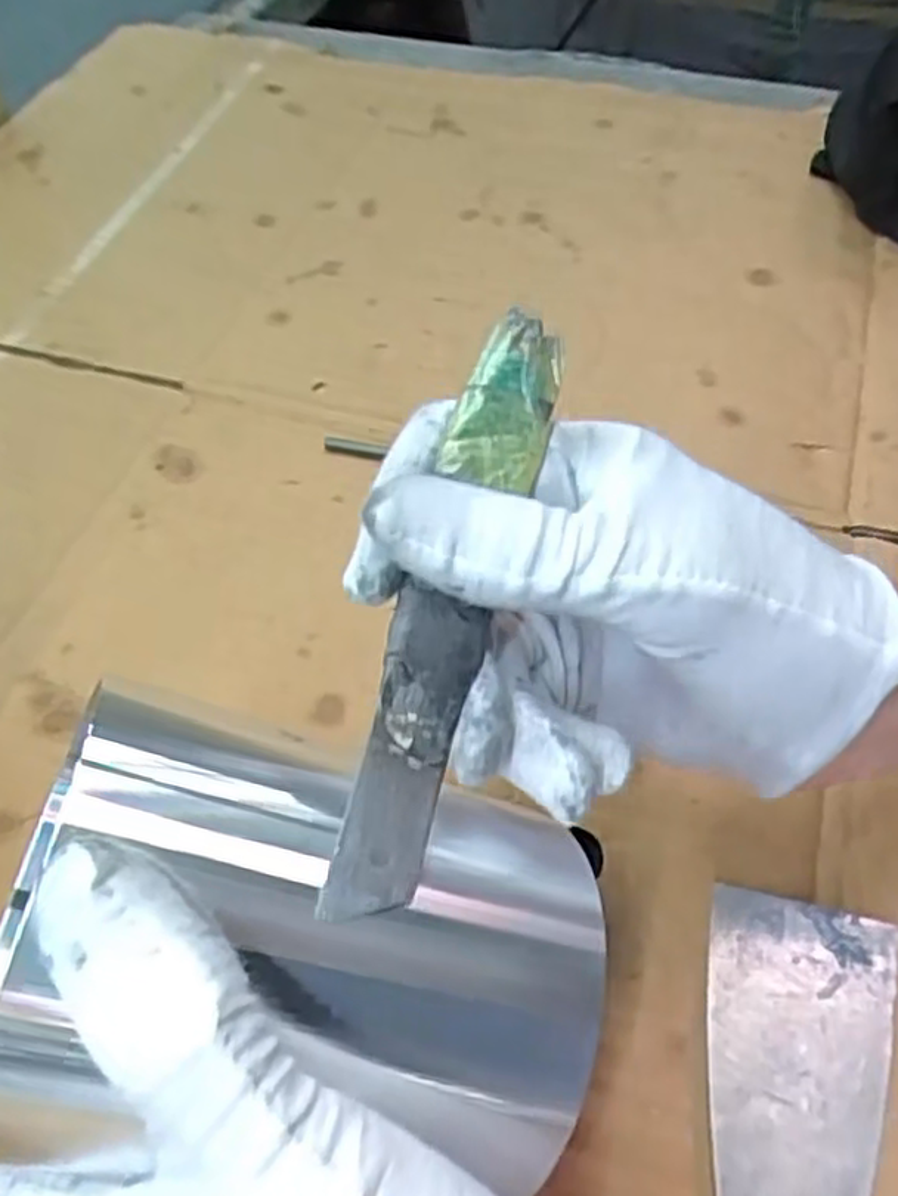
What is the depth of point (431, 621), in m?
0.20
